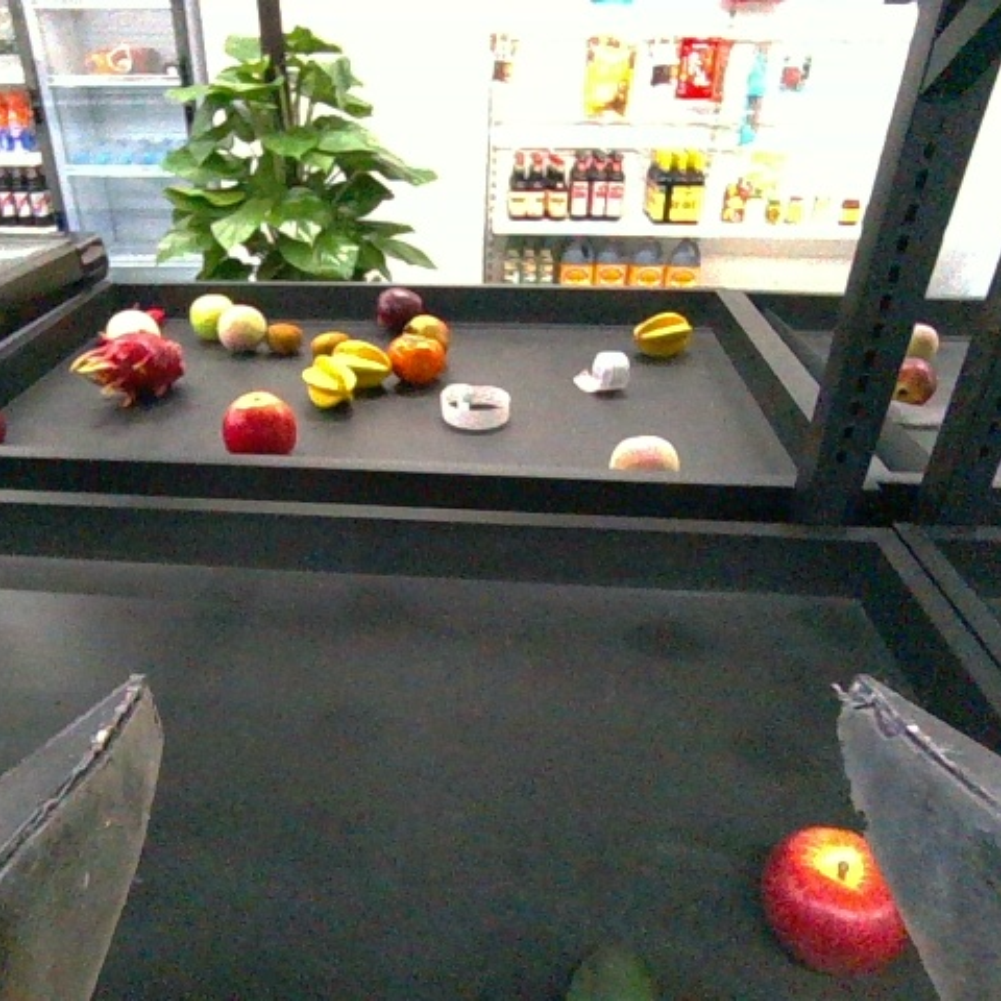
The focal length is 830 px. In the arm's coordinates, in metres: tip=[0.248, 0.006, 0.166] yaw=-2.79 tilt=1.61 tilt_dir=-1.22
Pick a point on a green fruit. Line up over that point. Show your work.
Green fruit: pixel (605, 968)
Going straight down, the gripper lands: below the picture
Gap right in the picture ≈ 0.091 m
Gap up in the picture ≈ 0.204 m
Picture right, in the arm's axes = (cos(yaw), sin(yaw)) = (cos(-2.79), sin(-2.79)) = (-0.939, -0.344)
Picture up, in the arm's axes = (-sin(yaw), cos(yaw)) = (0.344, -0.939)
Move = gap right × picture right + gap up × picture up = 0.091 × (-0.939, -0.344) + 0.204 × (0.344, -0.939) = (-0.015, -0.223) m
Goal = tip + move = (0.248, 0.006) + (-0.015, -0.223) = (0.233, -0.217) m
Length of the move = √((-0.015)² + (-0.223)²) = 0.224 m
Lined up before moving (within 0.02 m)? 0.224 ≥ 0.02, so no
